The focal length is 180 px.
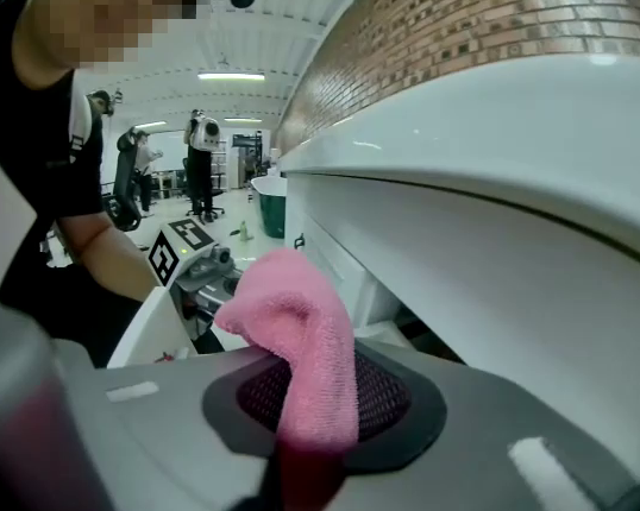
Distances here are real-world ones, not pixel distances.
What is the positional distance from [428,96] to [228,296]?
0.26 meters

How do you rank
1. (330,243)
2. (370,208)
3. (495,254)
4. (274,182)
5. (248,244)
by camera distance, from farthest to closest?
(274,182), (248,244), (330,243), (370,208), (495,254)

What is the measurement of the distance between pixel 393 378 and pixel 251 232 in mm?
2287

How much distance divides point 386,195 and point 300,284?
10.7 centimetres

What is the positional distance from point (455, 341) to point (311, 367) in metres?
0.09

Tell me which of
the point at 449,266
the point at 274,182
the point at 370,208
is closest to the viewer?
the point at 449,266

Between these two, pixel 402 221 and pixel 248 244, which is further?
pixel 248 244

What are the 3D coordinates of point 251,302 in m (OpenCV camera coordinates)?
(-0.036, 0.025, 0.090)

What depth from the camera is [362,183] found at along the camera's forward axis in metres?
0.18

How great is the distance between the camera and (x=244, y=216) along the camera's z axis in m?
2.66

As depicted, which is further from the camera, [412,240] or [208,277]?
[208,277]

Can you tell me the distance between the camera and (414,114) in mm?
63

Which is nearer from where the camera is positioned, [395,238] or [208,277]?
[395,238]

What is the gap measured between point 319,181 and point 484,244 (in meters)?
0.29

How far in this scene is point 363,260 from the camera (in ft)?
0.63

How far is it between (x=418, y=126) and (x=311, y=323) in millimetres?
107

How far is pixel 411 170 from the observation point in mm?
74

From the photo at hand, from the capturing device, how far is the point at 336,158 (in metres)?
0.15

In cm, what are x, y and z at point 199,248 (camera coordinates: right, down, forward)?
(-15.9, -0.7, 21.2)

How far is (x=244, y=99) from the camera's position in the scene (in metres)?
3.60

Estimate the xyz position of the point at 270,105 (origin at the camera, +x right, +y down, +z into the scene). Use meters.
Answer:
(-1.357, -3.971, 3.791)

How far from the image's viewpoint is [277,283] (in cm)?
9.8

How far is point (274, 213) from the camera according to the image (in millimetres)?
1919
